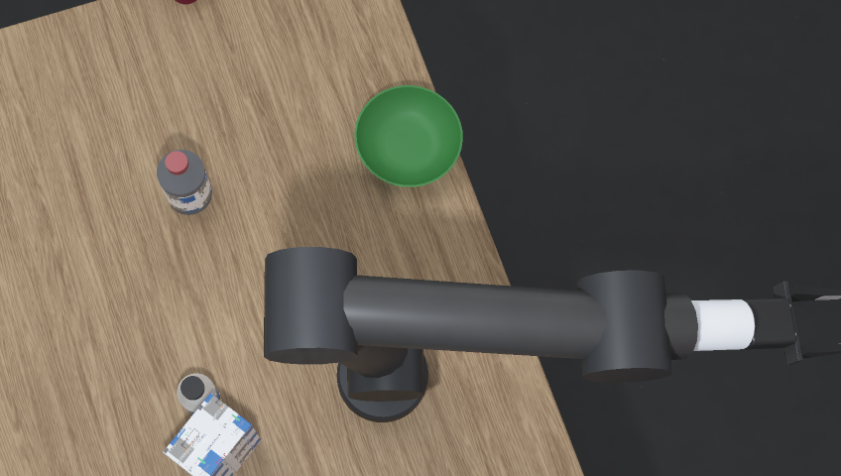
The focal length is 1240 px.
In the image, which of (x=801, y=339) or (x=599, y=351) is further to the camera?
(x=801, y=339)

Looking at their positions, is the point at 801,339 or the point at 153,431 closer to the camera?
the point at 153,431

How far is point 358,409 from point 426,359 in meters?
0.128

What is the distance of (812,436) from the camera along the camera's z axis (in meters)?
2.678

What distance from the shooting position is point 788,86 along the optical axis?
9.511ft

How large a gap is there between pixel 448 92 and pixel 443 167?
1.053 metres

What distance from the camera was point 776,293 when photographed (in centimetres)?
143.9

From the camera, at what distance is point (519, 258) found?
275.2cm

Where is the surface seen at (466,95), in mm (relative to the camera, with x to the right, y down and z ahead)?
(106, -326, 2850)

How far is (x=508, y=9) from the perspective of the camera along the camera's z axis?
2.915 meters

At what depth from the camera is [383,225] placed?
71.64 inches

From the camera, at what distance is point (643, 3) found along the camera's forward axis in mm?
2938

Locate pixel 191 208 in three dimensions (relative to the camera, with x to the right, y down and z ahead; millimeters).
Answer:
(-328, -42, 1782)

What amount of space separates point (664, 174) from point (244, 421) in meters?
1.531

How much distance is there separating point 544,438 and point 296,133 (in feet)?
1.892

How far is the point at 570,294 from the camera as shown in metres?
1.333

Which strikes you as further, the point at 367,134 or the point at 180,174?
the point at 367,134
